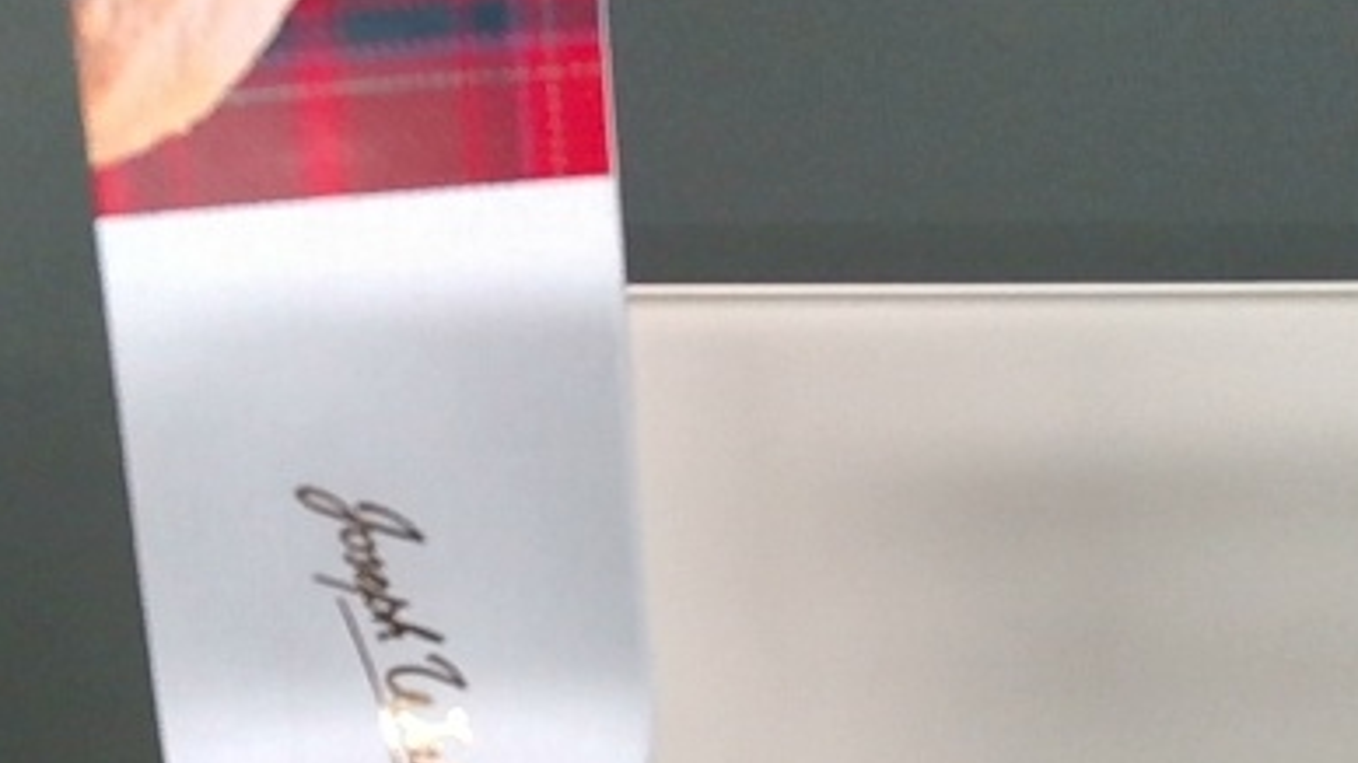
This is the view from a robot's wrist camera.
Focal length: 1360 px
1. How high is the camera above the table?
44.7 cm
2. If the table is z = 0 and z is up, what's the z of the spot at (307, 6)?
34.3 cm
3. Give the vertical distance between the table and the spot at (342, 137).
34.4 cm
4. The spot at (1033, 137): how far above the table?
0.0 cm
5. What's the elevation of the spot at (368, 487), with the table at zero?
34.6 cm
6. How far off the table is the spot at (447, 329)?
34.5 cm
